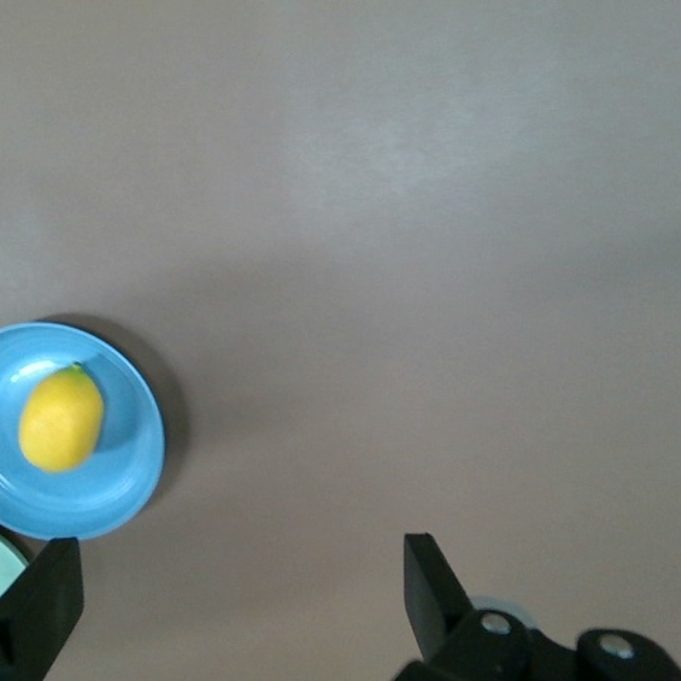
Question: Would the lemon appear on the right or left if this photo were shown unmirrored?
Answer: Left

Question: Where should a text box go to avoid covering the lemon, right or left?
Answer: Right

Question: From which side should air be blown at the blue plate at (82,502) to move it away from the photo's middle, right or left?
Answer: Right

